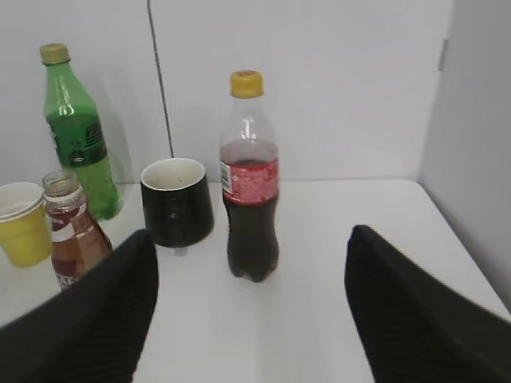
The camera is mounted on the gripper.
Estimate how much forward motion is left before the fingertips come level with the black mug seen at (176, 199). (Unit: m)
0.306 metres
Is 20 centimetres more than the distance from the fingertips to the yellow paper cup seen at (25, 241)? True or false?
false
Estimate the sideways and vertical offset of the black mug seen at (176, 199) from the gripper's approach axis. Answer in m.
left by 0.084 metres, down by 0.139 metres
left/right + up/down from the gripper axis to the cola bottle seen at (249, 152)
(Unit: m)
right by 0.001 metres, down by 0.054 metres
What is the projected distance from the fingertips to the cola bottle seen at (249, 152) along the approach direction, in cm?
23.5 centimetres
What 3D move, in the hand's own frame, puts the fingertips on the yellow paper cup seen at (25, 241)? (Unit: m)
left by 0.257 metres, down by 0.183 metres, forward by 0.292 metres
